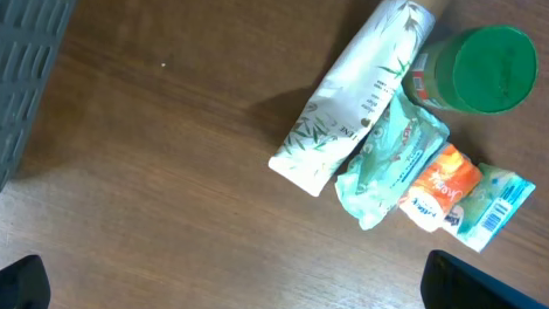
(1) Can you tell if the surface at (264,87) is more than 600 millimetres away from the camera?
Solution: No
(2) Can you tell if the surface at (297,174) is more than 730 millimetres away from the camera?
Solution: No
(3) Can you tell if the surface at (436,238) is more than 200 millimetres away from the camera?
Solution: Yes
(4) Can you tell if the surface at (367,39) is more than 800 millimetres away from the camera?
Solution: No
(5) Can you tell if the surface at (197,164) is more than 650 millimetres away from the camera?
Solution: No
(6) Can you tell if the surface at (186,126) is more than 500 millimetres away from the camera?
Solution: No
